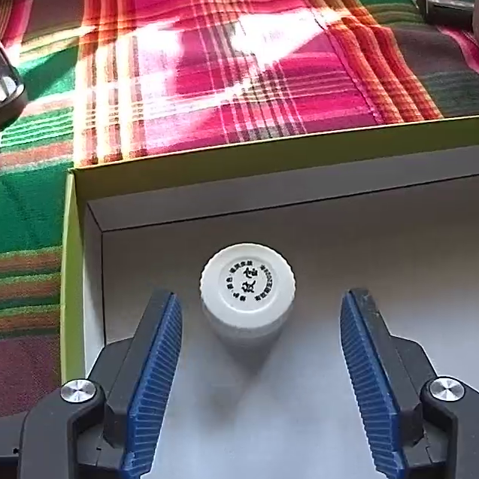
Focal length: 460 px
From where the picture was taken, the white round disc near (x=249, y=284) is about 12.6cm away.
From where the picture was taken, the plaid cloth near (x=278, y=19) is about 23.3cm away.
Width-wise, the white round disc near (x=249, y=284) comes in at 2.6cm.
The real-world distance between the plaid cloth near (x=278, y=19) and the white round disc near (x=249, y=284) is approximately 15.7cm.
